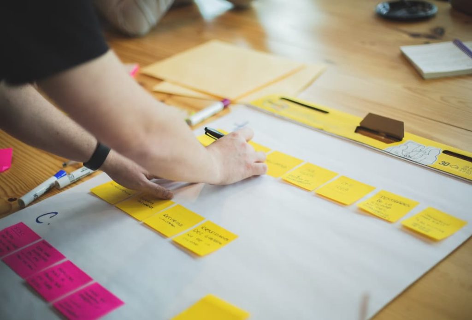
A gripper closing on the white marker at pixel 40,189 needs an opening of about 1.8 centimetres.
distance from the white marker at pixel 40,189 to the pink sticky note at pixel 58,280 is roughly 24.4 centimetres
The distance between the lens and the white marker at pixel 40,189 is 123.1 centimetres.
